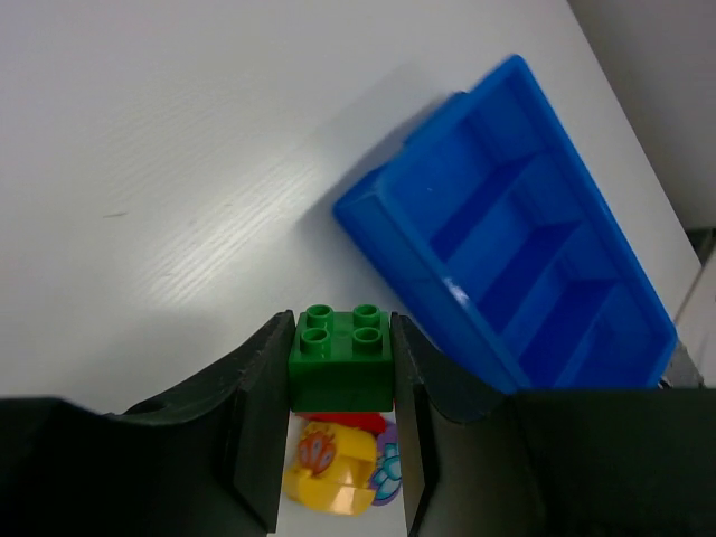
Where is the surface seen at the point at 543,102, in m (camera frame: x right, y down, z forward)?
(0.157, -0.144, 0.378)

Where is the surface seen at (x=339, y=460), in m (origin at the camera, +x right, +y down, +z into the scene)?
(-0.015, 0.130, 0.297)

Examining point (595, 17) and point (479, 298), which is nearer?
point (479, 298)

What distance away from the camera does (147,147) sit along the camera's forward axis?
0.987 ft

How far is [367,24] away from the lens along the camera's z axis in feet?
1.292

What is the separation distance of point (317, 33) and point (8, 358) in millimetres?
325

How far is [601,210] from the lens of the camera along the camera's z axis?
16.08 inches

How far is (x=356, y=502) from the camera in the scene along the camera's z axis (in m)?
0.303

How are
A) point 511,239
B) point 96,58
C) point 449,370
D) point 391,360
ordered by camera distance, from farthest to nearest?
point 511,239
point 96,58
point 391,360
point 449,370

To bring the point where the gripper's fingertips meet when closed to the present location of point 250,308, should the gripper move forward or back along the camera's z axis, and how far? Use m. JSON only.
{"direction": "forward", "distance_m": 0.179}

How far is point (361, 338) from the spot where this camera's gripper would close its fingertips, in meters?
0.018

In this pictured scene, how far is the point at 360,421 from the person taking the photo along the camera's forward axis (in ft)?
1.049

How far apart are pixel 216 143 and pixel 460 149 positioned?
0.233m

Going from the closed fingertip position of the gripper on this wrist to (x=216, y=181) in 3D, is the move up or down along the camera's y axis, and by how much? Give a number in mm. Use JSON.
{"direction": "up", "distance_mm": 83}

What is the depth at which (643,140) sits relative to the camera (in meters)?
0.637

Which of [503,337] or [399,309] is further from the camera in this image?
[503,337]

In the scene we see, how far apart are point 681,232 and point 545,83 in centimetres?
32.9

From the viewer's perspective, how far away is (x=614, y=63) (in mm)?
592

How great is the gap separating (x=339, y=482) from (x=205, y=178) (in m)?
0.234

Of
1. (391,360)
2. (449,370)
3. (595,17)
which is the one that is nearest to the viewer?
(449,370)

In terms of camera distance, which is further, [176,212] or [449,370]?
[176,212]

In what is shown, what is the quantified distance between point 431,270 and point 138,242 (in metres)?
0.203

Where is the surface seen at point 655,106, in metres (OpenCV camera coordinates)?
(0.404, -0.224, 0.599)

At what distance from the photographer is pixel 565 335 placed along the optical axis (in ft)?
1.440

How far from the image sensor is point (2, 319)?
25.7 centimetres

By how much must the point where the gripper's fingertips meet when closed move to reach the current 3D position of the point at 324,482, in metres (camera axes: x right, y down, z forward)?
(-0.018, 0.126, 0.145)

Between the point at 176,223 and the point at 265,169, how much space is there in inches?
3.12
